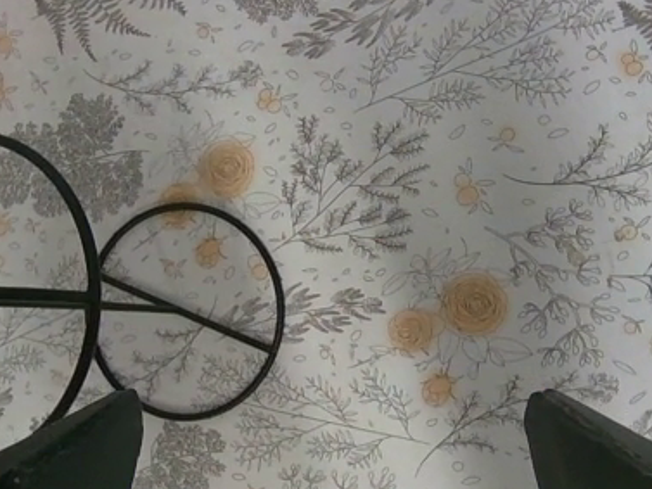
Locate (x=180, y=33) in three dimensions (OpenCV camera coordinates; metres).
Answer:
(-0.097, -0.141, 0.470)

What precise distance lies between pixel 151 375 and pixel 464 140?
0.26 meters

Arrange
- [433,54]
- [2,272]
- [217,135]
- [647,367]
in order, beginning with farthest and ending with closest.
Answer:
1. [2,272]
2. [217,135]
3. [433,54]
4. [647,367]

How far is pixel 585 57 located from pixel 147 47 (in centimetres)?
28.3

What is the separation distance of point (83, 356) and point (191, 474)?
0.699 ft

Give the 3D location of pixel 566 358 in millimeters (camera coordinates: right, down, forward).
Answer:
(141, 67, 391)

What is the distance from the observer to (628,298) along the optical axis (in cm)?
38.5

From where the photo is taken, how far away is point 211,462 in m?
0.44

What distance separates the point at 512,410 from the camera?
39.5 centimetres

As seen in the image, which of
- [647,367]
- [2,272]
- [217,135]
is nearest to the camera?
[647,367]

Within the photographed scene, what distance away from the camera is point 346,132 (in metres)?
0.43

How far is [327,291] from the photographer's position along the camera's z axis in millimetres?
430

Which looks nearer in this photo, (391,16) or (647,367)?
(647,367)

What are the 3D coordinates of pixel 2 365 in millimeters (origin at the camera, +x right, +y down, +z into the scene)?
(-235, 88, 487)

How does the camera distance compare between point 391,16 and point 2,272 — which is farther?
point 2,272

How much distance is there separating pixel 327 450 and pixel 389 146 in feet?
0.64

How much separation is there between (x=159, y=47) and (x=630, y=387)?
371 millimetres

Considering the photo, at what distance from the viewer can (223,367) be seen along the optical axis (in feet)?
1.46

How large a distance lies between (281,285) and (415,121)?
133 millimetres

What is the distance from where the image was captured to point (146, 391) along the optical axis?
45.7 cm

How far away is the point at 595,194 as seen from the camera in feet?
1.29

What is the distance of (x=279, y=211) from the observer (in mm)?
442

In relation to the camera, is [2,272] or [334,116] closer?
[334,116]
